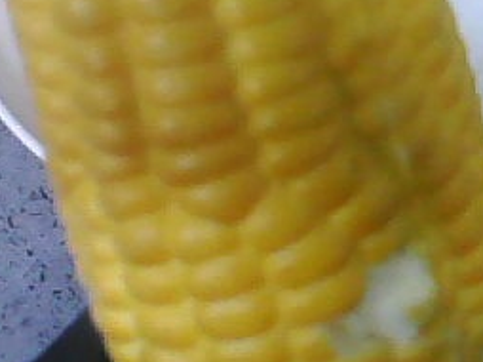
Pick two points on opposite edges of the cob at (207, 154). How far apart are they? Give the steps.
Actual size ≈ 4.2 cm
Edges: (55, 195), (474, 84)
Size in the image = sqrt((474 - 55)^2 + (195 - 84)^2) = 433 px
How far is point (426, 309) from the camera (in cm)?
8.7
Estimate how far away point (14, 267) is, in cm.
27.8
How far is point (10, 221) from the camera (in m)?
0.281
